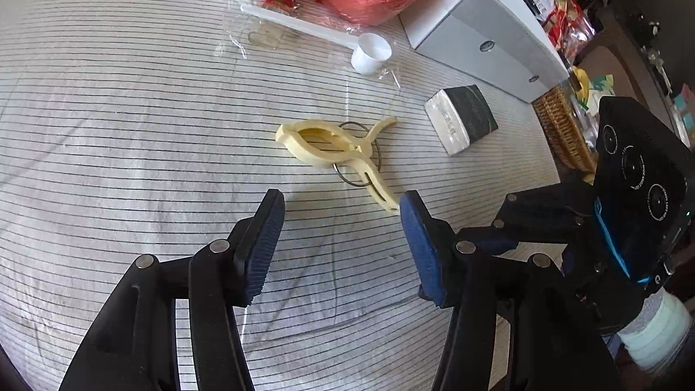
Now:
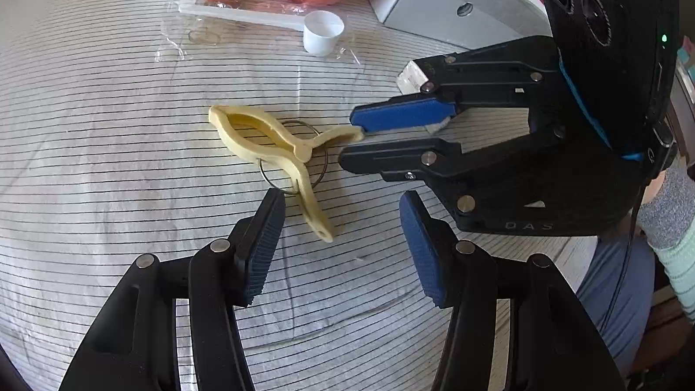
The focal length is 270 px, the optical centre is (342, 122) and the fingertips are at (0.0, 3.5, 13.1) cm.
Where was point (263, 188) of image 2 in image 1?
[317, 189]
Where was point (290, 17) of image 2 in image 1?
[344, 35]
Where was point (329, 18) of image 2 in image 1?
[379, 42]
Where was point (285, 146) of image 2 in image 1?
[344, 153]
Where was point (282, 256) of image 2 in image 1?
[330, 251]
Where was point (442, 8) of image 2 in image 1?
[468, 42]
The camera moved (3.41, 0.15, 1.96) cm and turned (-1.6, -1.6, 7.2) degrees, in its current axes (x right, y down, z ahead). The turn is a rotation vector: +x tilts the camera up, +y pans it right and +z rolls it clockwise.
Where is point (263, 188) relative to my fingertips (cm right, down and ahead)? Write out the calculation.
Match in image 1: (317, 189)
Lens distortion: small
With the camera's turn undone = (317, 189) rotated by (1.6, 1.6, -7.2) degrees = (333, 183)
Shift in x = 333 - 263 = 70 px
Pixels from centre = 333 - 342 = -9 px
Depth = (focal length × move right - pixels from centre × move ahead) / shift = (270 × 3.41 - (-9) × 1.96) / 70 = (920.7 - (-17.64)) / 70 = 938.34 / 70 = 13.4 cm
Right of the camera ≈ -4.1 cm
Down from the camera ≈ 3.4 cm
Offset = (right, down, depth) - fingertips = (-4.1, 3.4, 13.4) - (0.0, 3.5, 13.1) = (-4.1, -0.1, 0.3) cm
Between the fingers? maybe
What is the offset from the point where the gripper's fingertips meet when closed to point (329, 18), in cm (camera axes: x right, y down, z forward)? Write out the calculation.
Match in image 1: (379, 42)
Lens distortion: small
With the camera's turn undone = (379, 42) rotated by (1.6, 1.6, -7.2) degrees = (376, 29)
Shift in x = 376 - 329 = 47 px
Pixels from centre = 376 - 342 = 34 px
Depth = (focal length × move right - pixels from centre × move ahead) / shift = (270 × 3.41 - 34 × 1.96) / 47 = (920.7 - 66.64) / 47 = 854.06 / 47 = 18.2 cm
Right of the camera ≈ -0.9 cm
Down from the camera ≈ -7.4 cm
Offset = (right, down, depth) - fingertips = (-0.9, -7.4, 18.2) - (0.0, 3.5, 13.1) = (-0.9, -10.9, 5.1) cm
Between the fingers? no
